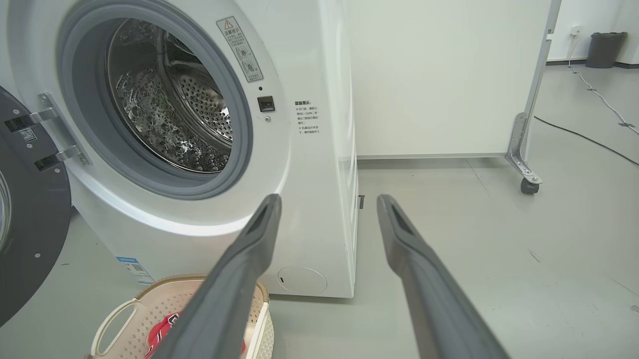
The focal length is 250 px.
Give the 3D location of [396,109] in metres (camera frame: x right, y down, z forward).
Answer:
(0.277, -0.242, 0.868)

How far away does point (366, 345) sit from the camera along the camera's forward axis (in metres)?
0.469

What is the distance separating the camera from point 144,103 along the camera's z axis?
604 millimetres

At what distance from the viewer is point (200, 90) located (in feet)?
2.332

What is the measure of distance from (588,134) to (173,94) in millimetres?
1690

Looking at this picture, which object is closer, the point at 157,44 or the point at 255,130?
the point at 255,130

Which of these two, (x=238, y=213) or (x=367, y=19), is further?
(x=367, y=19)

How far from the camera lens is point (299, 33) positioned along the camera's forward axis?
0.872 ft

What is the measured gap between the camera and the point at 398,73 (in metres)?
0.797

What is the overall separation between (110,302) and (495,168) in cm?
132.8

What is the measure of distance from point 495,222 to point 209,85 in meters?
0.903

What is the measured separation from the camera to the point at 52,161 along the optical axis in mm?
394

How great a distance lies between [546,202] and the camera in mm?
741

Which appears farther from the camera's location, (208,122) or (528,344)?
(208,122)

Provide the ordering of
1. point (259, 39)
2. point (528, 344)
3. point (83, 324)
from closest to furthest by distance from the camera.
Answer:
point (259, 39)
point (528, 344)
point (83, 324)

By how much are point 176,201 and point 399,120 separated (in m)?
0.746

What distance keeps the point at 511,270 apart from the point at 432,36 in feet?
2.186

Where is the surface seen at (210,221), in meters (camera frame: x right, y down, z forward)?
(-0.209, 0.085, 0.478)

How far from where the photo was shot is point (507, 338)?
1.457 ft

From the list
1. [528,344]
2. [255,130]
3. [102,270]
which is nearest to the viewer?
[255,130]

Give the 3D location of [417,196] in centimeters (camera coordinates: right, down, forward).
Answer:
(34.6, 6.5, 85.7)

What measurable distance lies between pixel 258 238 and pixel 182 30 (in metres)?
0.323

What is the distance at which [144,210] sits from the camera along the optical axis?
0.494 metres
